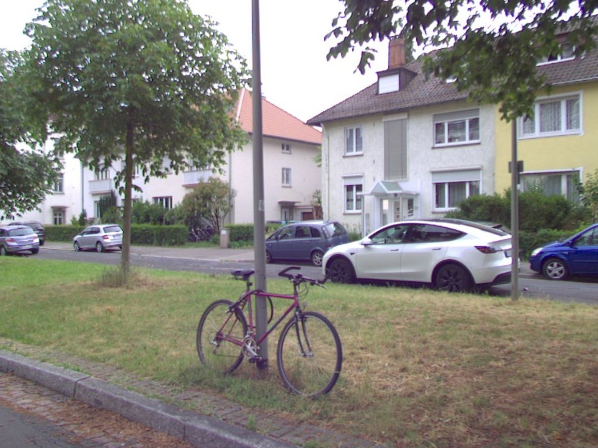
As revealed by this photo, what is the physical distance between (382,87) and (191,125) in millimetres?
18952

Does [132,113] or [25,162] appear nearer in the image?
[132,113]

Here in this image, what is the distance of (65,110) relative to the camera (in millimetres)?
12141

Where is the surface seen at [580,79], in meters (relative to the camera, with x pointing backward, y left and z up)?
(-23.21, -11.04, 5.55)

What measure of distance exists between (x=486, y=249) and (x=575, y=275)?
175 inches

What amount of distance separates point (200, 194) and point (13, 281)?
23439mm

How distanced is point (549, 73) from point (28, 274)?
34.8 feet

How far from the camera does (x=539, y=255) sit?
1661cm

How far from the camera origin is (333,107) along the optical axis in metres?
30.8

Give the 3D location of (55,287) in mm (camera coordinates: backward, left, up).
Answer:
(-9665, 4243, -1086)

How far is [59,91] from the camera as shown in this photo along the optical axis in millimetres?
11459

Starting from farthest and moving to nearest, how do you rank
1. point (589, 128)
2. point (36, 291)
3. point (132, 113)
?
point (589, 128)
point (132, 113)
point (36, 291)

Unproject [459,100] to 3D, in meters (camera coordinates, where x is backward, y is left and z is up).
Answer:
(-26.44, -7.26, 5.50)

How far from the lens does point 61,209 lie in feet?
175

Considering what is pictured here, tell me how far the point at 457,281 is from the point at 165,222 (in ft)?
80.0

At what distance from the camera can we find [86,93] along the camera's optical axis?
12.1 m

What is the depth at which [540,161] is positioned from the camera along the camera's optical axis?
2416 cm

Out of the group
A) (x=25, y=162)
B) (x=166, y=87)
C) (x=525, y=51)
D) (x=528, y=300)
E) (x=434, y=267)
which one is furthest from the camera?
(x=25, y=162)

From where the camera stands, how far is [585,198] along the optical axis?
23032 mm

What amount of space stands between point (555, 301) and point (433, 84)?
21.2 metres

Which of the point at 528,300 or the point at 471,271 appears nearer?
the point at 528,300

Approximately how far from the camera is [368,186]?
29.5 metres

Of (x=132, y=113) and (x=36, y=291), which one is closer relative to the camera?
(x=36, y=291)
